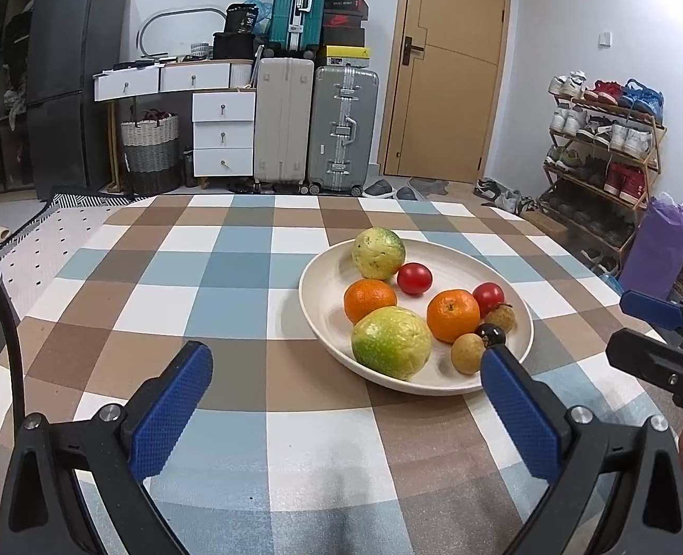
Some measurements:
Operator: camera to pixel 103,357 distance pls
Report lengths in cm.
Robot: approx. 18.5 centimeters
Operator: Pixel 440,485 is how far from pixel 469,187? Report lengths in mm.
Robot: approx. 2529 millimeters
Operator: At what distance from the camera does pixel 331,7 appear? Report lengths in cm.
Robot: approx. 136.0 centimeters
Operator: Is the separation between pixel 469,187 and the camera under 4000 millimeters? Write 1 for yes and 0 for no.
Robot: 1
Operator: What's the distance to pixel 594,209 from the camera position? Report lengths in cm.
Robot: approx. 126.5 centimeters
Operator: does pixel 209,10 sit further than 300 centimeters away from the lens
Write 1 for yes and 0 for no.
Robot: 0
